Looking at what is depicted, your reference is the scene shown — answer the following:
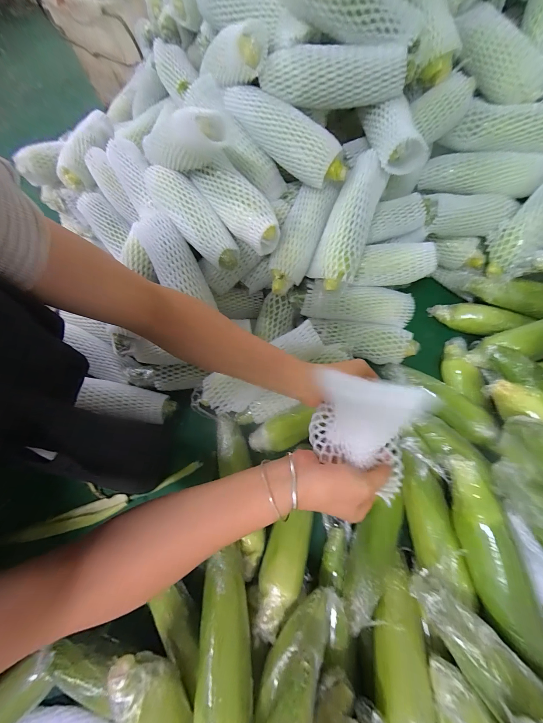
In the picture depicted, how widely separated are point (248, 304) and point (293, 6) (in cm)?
41.5

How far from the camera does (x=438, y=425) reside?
408 mm

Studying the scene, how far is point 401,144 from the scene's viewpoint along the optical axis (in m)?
0.372

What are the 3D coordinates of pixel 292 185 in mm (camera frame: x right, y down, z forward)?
(40, -330, 509)

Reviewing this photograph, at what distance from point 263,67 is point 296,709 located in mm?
761

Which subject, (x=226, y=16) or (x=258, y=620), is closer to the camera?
(x=258, y=620)

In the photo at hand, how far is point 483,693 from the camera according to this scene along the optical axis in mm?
263

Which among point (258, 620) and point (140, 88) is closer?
point (258, 620)

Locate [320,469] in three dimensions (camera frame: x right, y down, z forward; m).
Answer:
(0.050, 0.111, 0.276)

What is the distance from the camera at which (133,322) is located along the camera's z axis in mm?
308

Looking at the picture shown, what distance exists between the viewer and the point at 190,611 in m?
0.362

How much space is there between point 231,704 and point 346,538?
0.207m

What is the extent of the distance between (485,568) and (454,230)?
0.529m

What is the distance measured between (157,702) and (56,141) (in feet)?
3.180

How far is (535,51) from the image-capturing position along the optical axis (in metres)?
0.438

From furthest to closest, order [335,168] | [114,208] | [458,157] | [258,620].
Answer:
1. [114,208]
2. [458,157]
3. [335,168]
4. [258,620]

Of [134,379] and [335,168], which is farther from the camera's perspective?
[134,379]

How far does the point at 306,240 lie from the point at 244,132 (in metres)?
0.203

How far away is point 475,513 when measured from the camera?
0.323 m

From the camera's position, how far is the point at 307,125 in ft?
1.334

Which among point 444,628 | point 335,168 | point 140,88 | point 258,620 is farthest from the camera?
point 140,88

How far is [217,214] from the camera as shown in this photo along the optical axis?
0.432 meters

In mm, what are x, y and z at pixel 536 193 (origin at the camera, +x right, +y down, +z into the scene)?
(446, -283, 456)
